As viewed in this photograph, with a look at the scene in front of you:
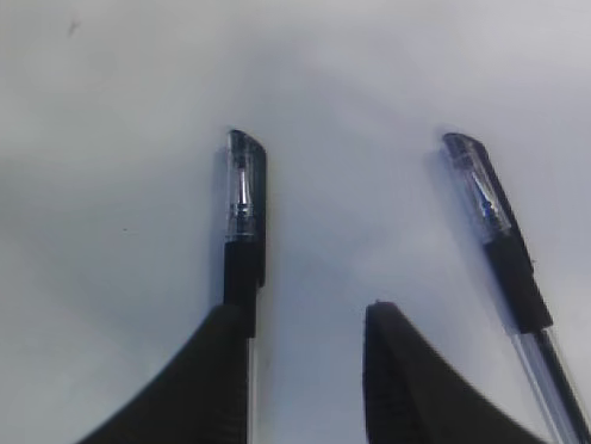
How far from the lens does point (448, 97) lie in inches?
8.10

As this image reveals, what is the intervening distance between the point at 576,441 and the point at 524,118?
0.340 ft

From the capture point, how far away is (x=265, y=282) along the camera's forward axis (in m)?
0.19

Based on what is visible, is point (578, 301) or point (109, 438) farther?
point (578, 301)

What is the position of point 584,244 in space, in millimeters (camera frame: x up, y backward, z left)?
(-7, -195, -95)

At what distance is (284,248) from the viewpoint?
0.631 feet

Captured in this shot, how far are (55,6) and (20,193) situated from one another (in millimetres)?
71

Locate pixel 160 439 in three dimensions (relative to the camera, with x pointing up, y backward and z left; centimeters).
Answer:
(-2.7, -7.4, 1.7)

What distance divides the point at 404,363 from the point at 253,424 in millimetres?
100

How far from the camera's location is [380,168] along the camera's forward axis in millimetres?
199

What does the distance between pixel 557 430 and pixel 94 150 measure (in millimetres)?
171

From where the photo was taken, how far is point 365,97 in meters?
0.20

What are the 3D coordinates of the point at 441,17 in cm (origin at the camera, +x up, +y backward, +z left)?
(7.5, -21.3, -5.4)

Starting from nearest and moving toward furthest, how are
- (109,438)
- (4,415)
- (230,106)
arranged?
1. (109,438)
2. (4,415)
3. (230,106)

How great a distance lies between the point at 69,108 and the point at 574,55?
180mm

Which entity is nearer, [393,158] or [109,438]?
[109,438]

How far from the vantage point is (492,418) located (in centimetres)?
8.0

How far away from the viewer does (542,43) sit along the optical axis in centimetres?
21.1

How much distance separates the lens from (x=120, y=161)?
198mm

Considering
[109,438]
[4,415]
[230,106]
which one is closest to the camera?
[109,438]

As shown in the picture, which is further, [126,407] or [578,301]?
[578,301]

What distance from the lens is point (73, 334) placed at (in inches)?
7.28

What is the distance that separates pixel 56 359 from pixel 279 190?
0.09 meters
